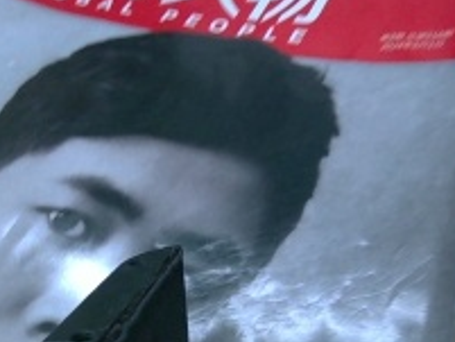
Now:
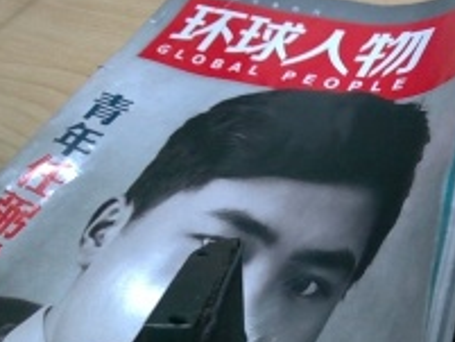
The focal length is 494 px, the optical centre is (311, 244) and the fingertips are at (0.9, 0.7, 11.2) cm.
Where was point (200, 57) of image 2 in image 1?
out of view
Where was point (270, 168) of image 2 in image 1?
[139, 126]
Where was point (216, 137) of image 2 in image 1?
[76, 87]
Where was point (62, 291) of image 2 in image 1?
out of view
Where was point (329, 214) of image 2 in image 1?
[208, 187]
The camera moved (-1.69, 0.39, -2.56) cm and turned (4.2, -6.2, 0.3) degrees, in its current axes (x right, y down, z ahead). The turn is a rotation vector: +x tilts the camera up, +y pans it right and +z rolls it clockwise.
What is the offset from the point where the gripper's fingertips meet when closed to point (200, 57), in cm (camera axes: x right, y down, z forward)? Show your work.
Same point in image 1: out of view, so can't triangulate
Estimated depth ≈ 21.6 cm
Right of the camera = (x - centre x) * depth / focal length = (200 - 311) * 21.6 / 494 = -4.9 cm
Down from the camera = (y - centre y) * depth / focal length = (57 - 244) * 21.6 / 494 = -8.2 cm
From the fingertips = (right, down, depth) - fingertips = (-4.9, -8.2, 21.6) - (0.9, 0.7, 11.2) = (-5.8, -8.9, 10.4) cm
Would closing now pinch that exact spot? no
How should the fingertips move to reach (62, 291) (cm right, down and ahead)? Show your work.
Same point in image 1: out of view, so can't triangulate
Estimated depth ≈ 15.9 cm
Right of the camera = (x - centre x) * depth / focal length = (62 - 311) * 15.9 / 494 = -8.0 cm
Down from the camera = (y - centre y) * depth / focal length = (291 - 244) * 15.9 / 494 = 1.5 cm
From the fingertips = (right, down, depth) - fingertips = (-8.0, 1.5, 15.9) - (0.9, 0.7, 11.2) = (-8.9, 0.8, 4.7) cm
Would closing now pinch that exact spot? no
